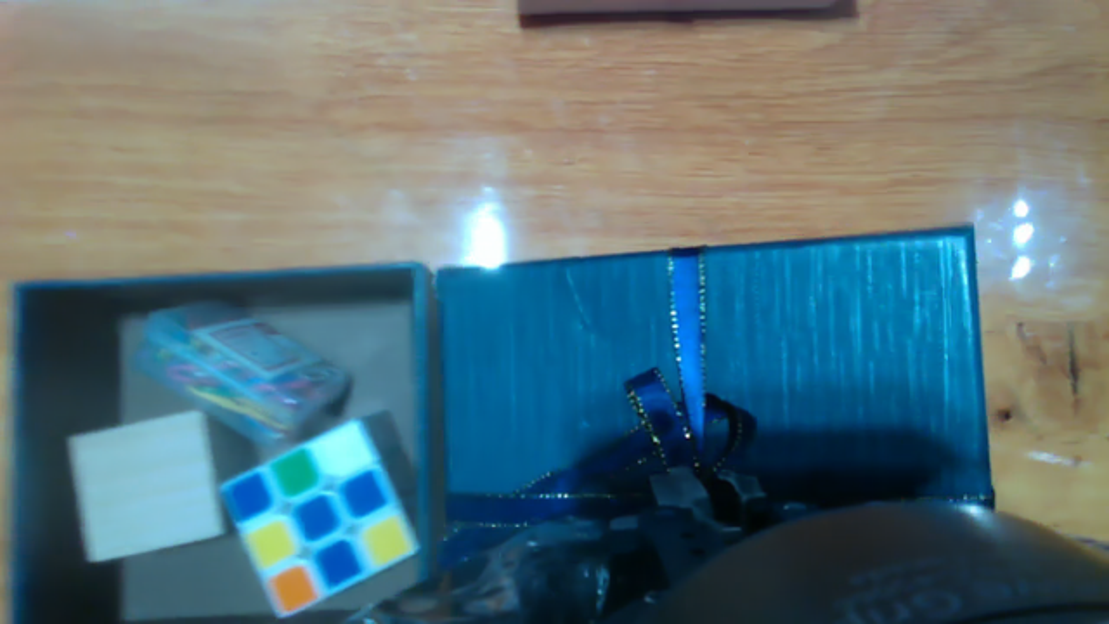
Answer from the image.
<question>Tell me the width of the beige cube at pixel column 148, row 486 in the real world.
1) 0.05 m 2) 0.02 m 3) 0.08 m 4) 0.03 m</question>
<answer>1</answer>
